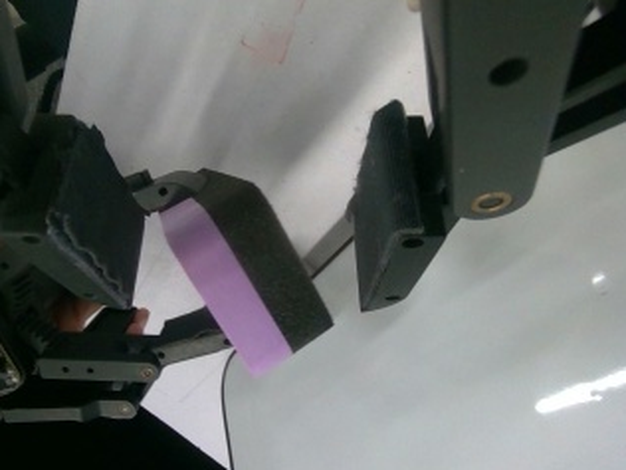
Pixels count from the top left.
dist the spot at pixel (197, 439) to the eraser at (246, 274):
0.404 m
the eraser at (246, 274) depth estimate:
0.119 m
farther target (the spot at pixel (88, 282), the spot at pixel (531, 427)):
the spot at pixel (531, 427)
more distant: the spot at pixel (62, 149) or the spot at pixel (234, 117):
the spot at pixel (234, 117)
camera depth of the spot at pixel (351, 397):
0.205 m
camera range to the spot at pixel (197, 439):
0.449 m
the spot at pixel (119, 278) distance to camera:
0.097 m
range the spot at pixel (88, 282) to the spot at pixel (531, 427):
0.138 m
